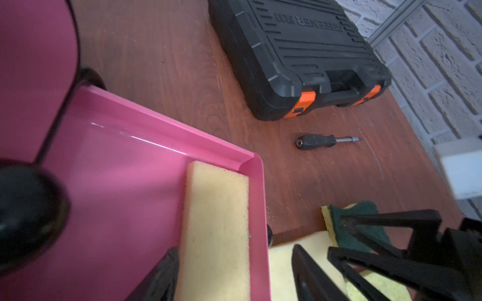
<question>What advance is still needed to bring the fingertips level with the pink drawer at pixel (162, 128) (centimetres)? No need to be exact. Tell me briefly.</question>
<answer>10 centimetres in the pointing direction.</answer>
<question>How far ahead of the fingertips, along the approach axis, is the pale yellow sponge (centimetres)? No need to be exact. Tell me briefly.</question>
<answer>Around 6 centimetres forward.</answer>
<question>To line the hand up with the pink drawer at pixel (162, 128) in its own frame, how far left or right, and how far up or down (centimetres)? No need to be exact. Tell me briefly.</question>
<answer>It's 7 centimetres left and 4 centimetres up.</answer>
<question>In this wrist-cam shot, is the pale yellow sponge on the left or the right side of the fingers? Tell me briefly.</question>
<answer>From what I can see, left.</answer>
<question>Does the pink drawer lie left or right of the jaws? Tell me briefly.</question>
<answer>Left, judging by the image.</answer>
